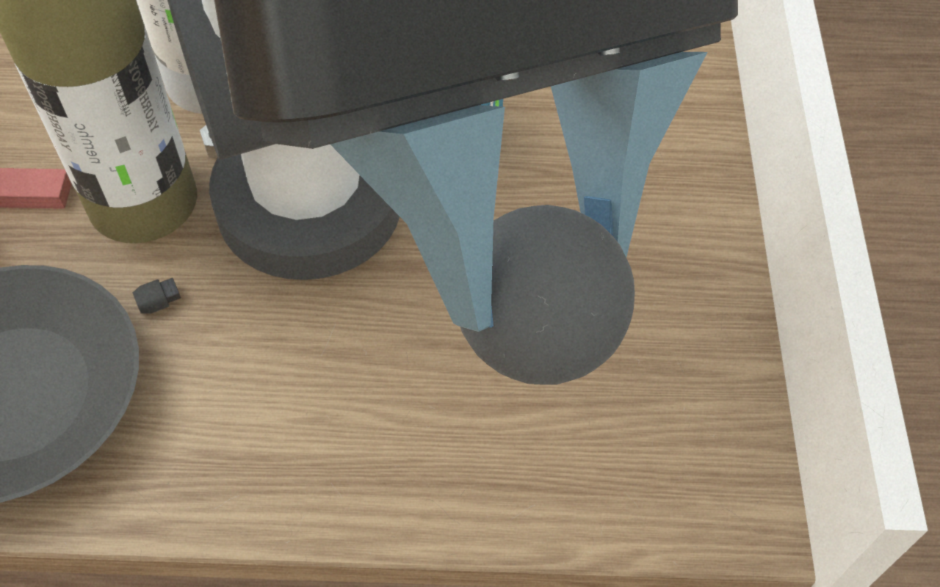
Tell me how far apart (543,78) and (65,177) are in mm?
583

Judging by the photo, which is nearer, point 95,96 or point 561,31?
point 561,31

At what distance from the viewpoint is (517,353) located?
244 mm

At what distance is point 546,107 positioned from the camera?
2.601 ft

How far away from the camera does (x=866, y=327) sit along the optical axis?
0.56 meters

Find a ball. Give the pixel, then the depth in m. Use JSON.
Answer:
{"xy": [554, 296], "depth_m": 0.238}

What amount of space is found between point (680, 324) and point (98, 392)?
36.9 cm

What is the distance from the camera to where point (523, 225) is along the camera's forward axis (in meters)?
0.25

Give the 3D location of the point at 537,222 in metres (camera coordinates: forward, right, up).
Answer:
(0.246, 0.016, 0.016)

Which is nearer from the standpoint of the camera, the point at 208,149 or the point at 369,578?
the point at 369,578

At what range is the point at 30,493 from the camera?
59.6 cm

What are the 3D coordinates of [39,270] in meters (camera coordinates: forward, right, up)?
(0.679, -0.276, 0.015)

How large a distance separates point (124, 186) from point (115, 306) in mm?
76

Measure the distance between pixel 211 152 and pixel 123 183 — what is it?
0.10 m

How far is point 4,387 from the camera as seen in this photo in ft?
2.15

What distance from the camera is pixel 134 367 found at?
0.64m

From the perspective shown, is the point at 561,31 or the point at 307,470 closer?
the point at 561,31

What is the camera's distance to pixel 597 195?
0.27 m
